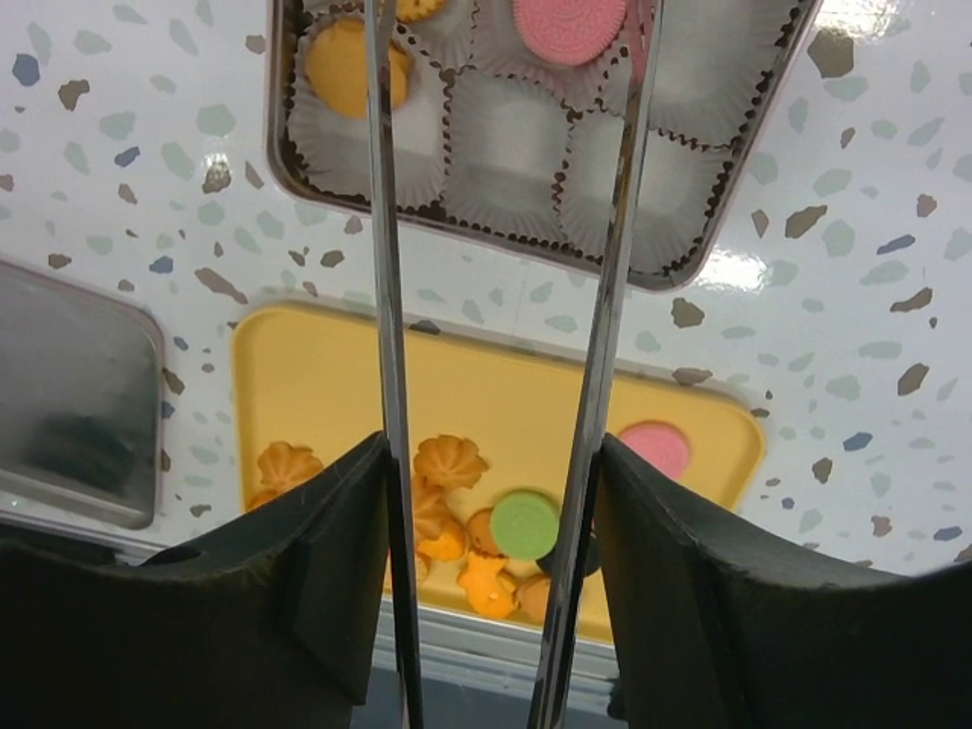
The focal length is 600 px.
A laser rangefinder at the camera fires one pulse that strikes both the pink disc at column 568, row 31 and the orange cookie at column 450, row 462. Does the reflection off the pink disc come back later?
no
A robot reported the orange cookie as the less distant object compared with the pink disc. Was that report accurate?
no
